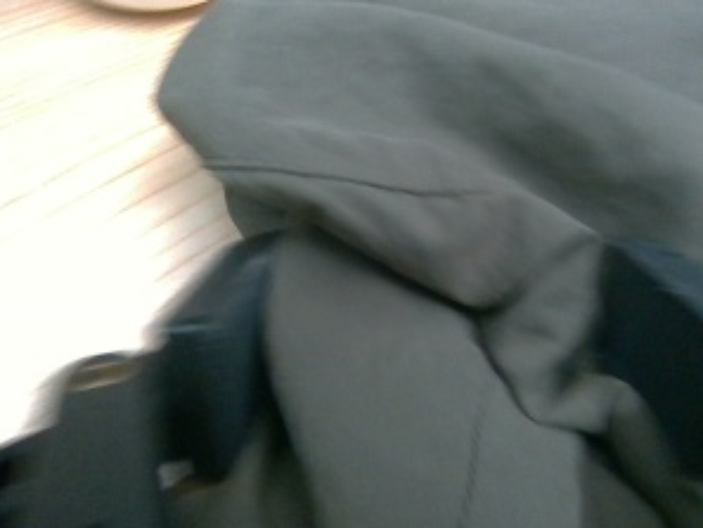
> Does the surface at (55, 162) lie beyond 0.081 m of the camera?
yep
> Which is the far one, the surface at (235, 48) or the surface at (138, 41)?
the surface at (138, 41)
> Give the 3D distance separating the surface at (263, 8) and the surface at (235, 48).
0.011 m
